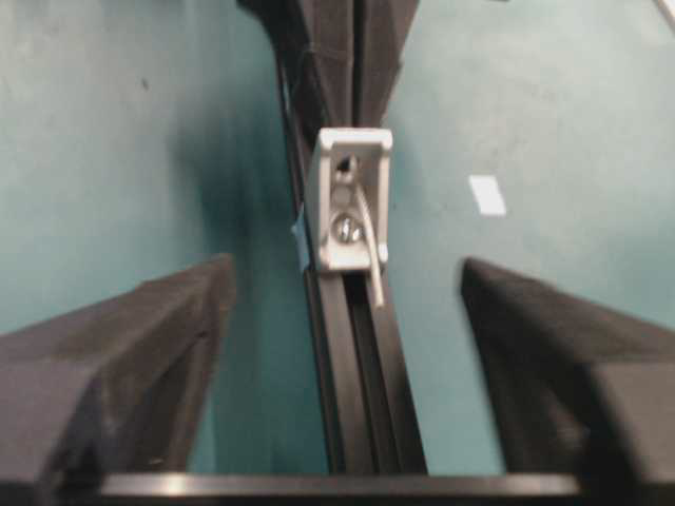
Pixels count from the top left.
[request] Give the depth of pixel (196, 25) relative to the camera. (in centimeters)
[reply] 27.8 centimeters, roughly.
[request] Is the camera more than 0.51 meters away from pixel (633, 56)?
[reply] no
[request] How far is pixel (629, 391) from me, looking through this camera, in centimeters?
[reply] Around 8.9 centimeters.
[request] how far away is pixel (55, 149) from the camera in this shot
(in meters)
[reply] Maybe 0.231 meters.
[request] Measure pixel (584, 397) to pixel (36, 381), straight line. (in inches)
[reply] roughly 3.0 inches
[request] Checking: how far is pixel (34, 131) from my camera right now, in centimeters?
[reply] Pixel (34, 131) sits about 23.3 centimeters away.
